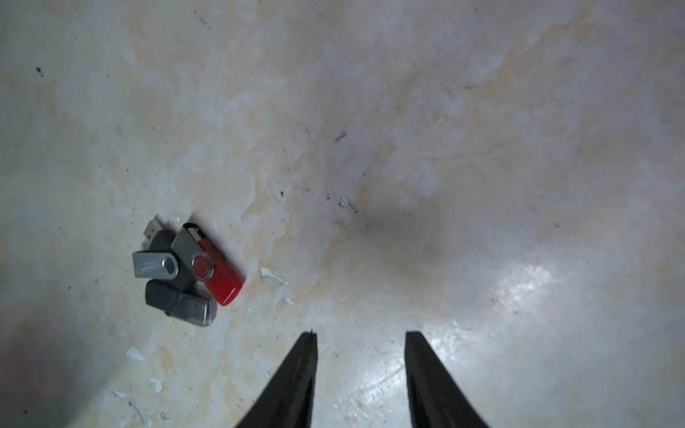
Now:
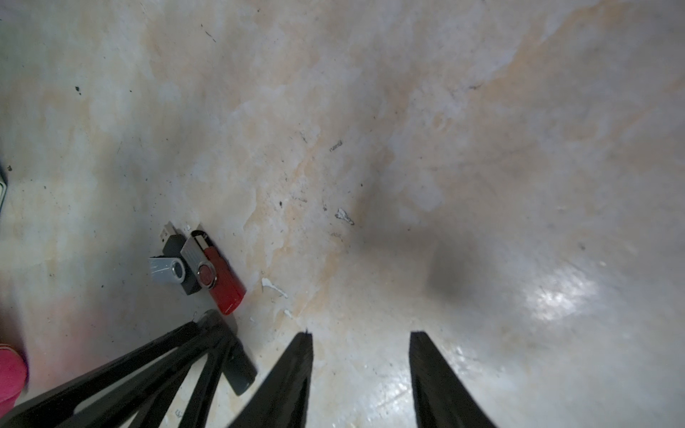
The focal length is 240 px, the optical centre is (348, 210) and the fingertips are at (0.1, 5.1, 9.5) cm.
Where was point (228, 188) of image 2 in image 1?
[224, 179]
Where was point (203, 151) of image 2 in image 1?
[195, 141]
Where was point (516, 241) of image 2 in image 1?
[503, 223]
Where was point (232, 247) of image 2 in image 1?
[229, 238]
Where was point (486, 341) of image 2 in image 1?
[478, 311]
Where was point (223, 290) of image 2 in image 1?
[220, 282]
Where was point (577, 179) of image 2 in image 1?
[553, 169]
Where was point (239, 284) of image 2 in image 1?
[237, 275]
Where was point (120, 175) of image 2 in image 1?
[94, 166]
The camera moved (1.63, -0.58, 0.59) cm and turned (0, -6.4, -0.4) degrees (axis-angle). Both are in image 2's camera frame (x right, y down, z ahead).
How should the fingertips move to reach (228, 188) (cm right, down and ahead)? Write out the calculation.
Same point in image 1: (224, 179)
Lens distortion: small
Corrected for the turn = (224, 179) rotated by (0, 6.4, 0.4) degrees = (256, 180)
Disparity in x = 256 − 228 = 28 px
Pixels from centre = 256 − 348 = -92 px
Depth = (focal length × move right − pixels from centre × move ahead) ÷ disparity = (240 × 1.63 − (-92) × 0.59) ÷ 28 = (391.2 − (-54.28)) ÷ 28 = 445.48 ÷ 28 = 15.9 cm
Right of the camera = (x − centre x) × depth ÷ focal length = (228 − 348) × 15.9 ÷ 240 = -8.0 cm
Down from the camera = (y − centre y) × depth ÷ focal length = (188 − 210) × 15.9 ÷ 240 = -1.5 cm
From the fingertips = (right, down, depth) − fingertips = (-8.0, -1.5, 15.9) − (0.1, 5.1, 9.5) = (-8.1, -6.6, 6.4) cm
Between the fingers? no
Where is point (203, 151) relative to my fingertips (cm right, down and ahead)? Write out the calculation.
Same point in image 1: (195, 141)
Lens distortion: small
Corrected for the turn = (195, 141) rotated by (0, 6.4, 0.4) degrees = (231, 144)
Disparity in x = 231 − 203 = 28 px
Pixels from centre = 231 − 348 = -117 px
Depth = (focal length × move right − pixels from centre × move ahead) ÷ disparity = (240 × 1.63 − (-117) × 0.59) ÷ 28 = (391.2 − (-69.03)) ÷ 28 = 460.23 ÷ 28 = 16.4 cm
Right of the camera ≈ -10.0 cm
Down from the camera ≈ -3.7 cm
From the fingertips = (right, down, depth) − fingertips = (-10.0, -3.7, 16.4) − (0.1, 5.1, 9.5) = (-10.1, -8.8, 6.9) cm
Between the fingers? no
